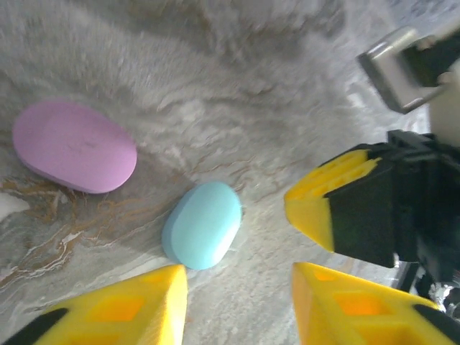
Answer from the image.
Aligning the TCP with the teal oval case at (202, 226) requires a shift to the left.
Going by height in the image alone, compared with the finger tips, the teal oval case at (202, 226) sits higher.
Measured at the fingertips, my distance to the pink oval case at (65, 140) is 4 in.
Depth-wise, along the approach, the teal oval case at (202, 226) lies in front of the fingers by 3 in.
